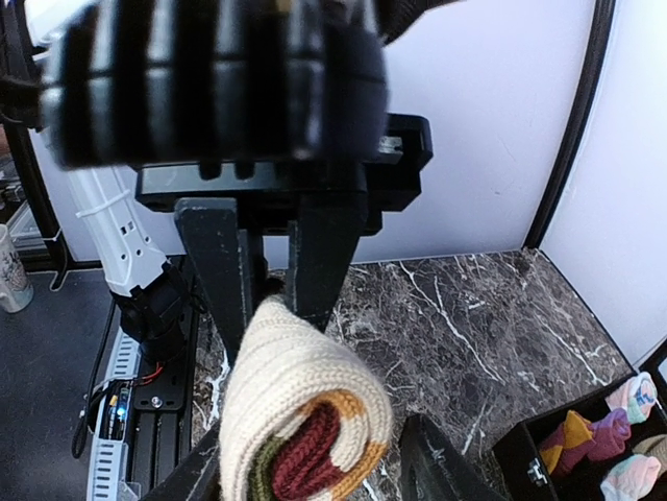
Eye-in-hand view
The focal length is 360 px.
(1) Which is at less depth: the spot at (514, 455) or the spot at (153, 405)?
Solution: The spot at (514, 455).
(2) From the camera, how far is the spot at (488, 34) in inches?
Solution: 18.5 inches.
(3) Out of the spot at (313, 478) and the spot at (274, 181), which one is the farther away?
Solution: The spot at (274, 181).
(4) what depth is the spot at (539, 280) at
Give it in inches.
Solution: 24.7 inches.
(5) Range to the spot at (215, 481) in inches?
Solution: 2.6 inches.
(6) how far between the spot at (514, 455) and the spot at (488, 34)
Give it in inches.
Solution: 23.9 inches.
